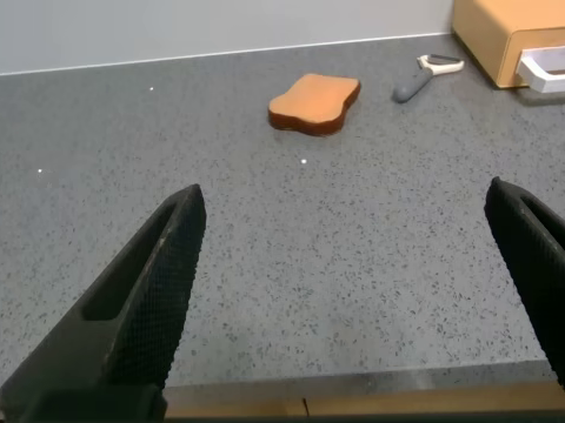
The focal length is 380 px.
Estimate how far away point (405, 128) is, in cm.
45.6
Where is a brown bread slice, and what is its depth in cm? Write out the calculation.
Position in the image: (307, 111)
Edge pixels: (272, 100), (348, 108)
Apparent size = √((348 - 272)² + (108 - 100)²) = 76 px
Actual size ≈ 9.7 cm
Depth = focal length · actual size / apparent size = 380 · 9.7 / 76 = 48.5 cm
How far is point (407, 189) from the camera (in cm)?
38.0
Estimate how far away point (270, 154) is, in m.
0.438
